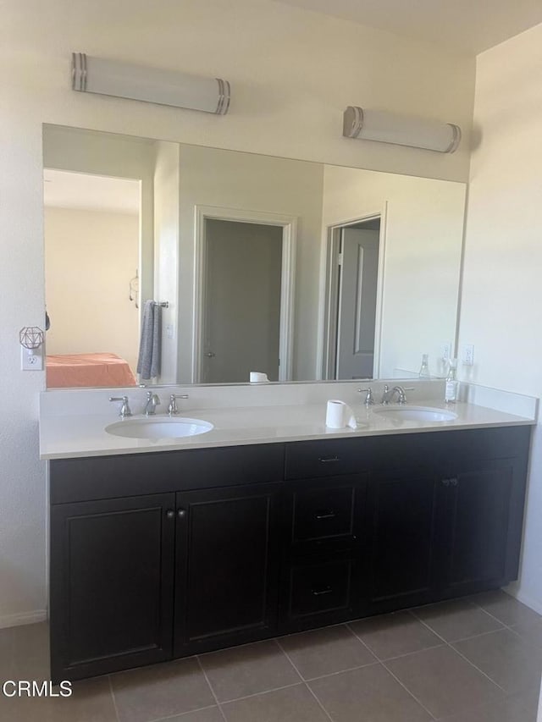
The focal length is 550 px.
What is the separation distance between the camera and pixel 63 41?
2084 mm

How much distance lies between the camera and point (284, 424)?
2229 millimetres

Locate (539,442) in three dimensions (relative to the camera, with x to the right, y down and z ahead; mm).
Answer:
(1224, 371, 2529)

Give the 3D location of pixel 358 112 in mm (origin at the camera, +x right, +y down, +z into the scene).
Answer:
(396, -1122, 2504)

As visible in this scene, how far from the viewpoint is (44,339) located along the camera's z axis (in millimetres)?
2201

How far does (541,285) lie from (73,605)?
2.29 metres

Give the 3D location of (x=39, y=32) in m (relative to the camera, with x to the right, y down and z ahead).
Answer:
(-0.86, -1.22, 2.05)

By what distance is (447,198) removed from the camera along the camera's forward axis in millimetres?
2896

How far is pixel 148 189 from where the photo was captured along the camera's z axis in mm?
2324

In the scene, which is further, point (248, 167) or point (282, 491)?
point (248, 167)

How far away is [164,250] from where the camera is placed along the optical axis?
239 centimetres

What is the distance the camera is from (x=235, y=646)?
6.91ft

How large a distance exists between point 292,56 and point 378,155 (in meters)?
0.60

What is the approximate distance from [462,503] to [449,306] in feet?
3.47

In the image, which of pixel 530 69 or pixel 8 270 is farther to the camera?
pixel 530 69

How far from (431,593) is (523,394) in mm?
997

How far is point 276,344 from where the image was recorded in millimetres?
2631

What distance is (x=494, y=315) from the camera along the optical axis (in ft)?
9.03

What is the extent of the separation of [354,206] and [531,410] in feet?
4.17

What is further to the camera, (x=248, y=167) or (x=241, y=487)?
(x=248, y=167)

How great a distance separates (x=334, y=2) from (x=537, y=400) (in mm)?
1954
